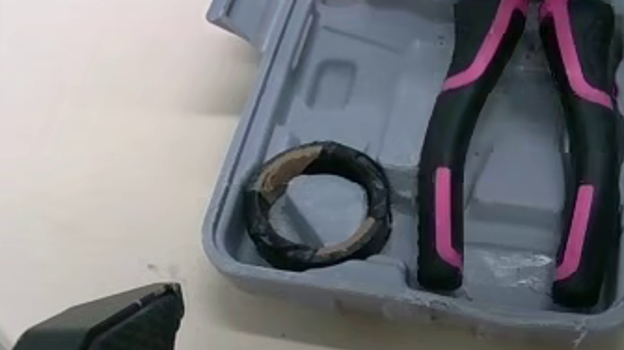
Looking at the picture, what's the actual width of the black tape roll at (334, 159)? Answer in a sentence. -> The real width of the black tape roll at (334, 159) is roughly 42 mm.
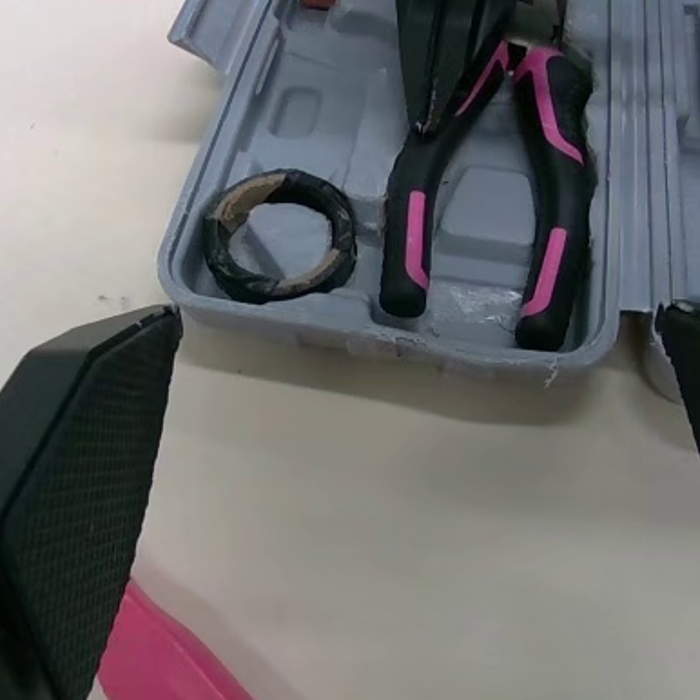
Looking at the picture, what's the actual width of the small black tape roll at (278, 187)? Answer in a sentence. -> The real width of the small black tape roll at (278, 187) is roughly 42 mm.
